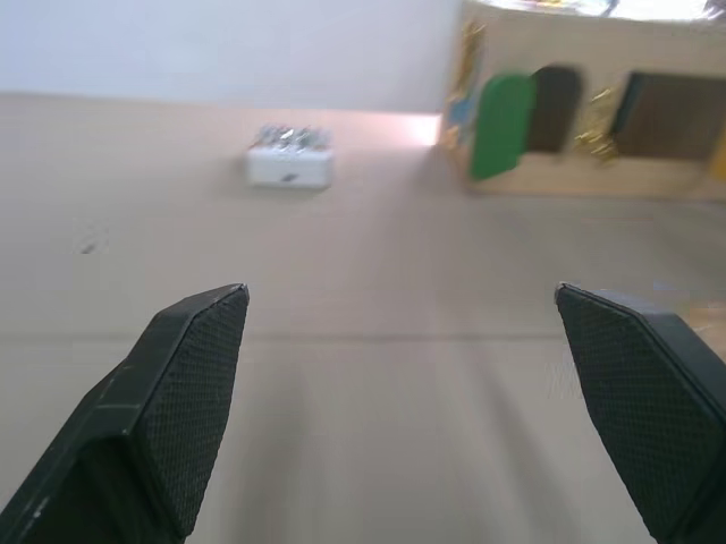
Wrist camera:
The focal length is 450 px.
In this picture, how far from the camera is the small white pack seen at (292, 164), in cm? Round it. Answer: 34 centimetres
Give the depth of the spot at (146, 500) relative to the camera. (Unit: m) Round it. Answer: 0.06 metres
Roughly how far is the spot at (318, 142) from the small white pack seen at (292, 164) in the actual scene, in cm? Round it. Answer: 3 centimetres
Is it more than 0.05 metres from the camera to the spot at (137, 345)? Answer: Yes
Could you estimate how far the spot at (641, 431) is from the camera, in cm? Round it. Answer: 7 centimetres
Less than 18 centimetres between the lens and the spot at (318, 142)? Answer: No
